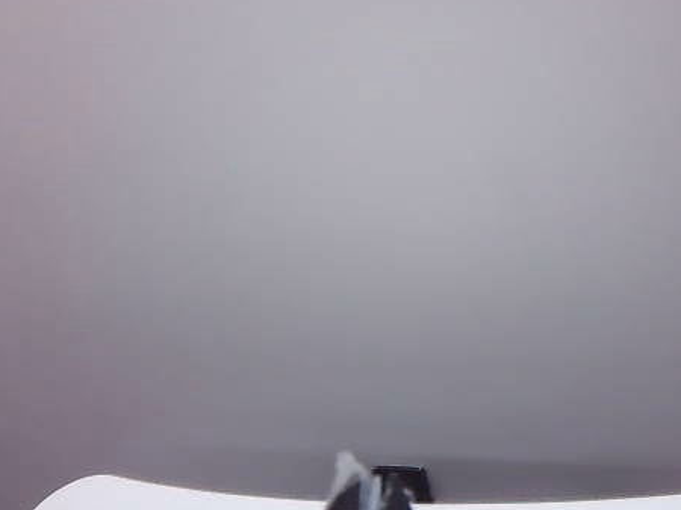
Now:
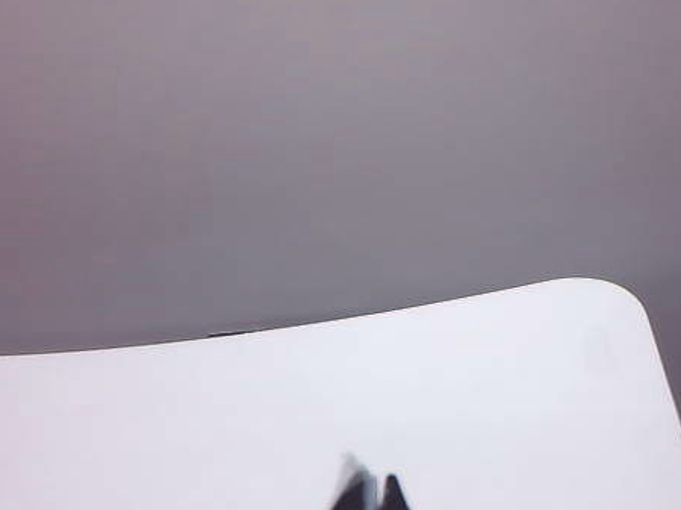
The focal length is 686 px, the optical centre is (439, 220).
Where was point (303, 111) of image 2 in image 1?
[485, 285]
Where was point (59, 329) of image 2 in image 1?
[254, 447]
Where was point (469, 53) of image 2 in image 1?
[640, 249]
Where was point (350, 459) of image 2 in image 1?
out of view
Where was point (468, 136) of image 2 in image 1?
[634, 320]
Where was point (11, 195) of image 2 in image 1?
[236, 333]
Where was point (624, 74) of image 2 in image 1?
out of view
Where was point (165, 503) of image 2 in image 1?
out of view
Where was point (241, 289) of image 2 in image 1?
[412, 433]
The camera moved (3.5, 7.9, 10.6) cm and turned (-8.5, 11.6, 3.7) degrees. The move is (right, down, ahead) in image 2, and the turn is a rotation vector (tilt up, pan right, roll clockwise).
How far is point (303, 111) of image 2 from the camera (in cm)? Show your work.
In image 1: (485, 285)
Lens distortion: small
Corrected for the turn = (485, 285) rotated by (8.5, -11.6, -3.7) degrees = (346, 184)
Parallax in y = 184 - 111 = 73 px
Pixels from centre = 184 - 220 = -36 px
Depth = (focal length * move down - pixels from centre * move ahead) / parallax = (686 * 7.9 - (-36) * 10.6) / 73 = (5419.4 - (-381.6)) / 73 = 5801 / 73 = 79.5 cm
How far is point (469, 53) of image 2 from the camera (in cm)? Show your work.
In image 1: (640, 249)
Lens distortion: small
Corrected for the turn = (640, 249) rotated by (8.5, -11.6, -3.7) degrees = (495, 139)
Parallax in y = 139 - 53 = 86 px
Pixels from centre = 139 - 220 = -81 px
Depth = (focal length * move down - pixels from centre * move ahead) / parallax = (686 * 7.9 - (-81) * 10.6) / 86 = (5419.4 - (-858.6)) / 86 = 6278 / 86 = 73.0 cm
